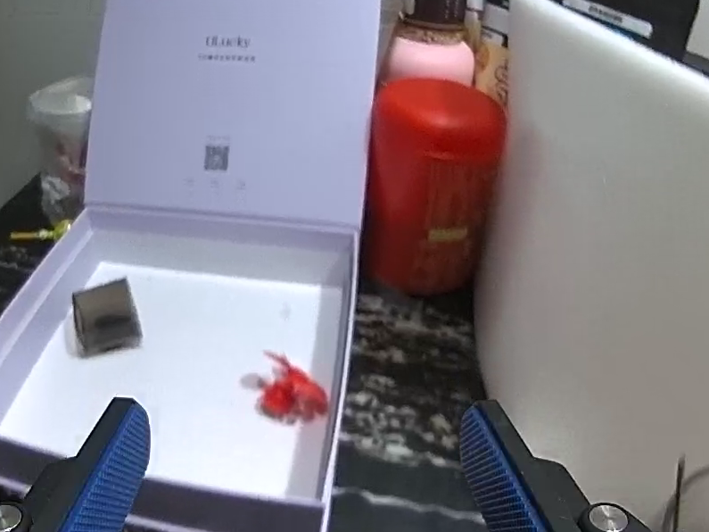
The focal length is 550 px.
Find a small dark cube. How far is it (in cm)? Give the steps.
Position in the image: (106, 317)
Edges: (97, 285), (111, 351)
Apparent span = √((111 - 97)² + (351 - 285)²) = 67 px
Physical span ≈ 4.7 cm
Distance from the camera = focal length × physical span / apparent span = 550 × 4.7 / 67 = 38.6 cm
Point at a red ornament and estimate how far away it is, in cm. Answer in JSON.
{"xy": [287, 387], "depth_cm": 33.1}
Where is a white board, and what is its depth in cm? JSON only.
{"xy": [673, 257], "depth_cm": 19.6}
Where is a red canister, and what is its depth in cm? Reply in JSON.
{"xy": [432, 184], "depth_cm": 37.1}
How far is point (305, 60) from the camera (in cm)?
39.0
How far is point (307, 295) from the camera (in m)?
0.431
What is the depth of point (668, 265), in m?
0.199
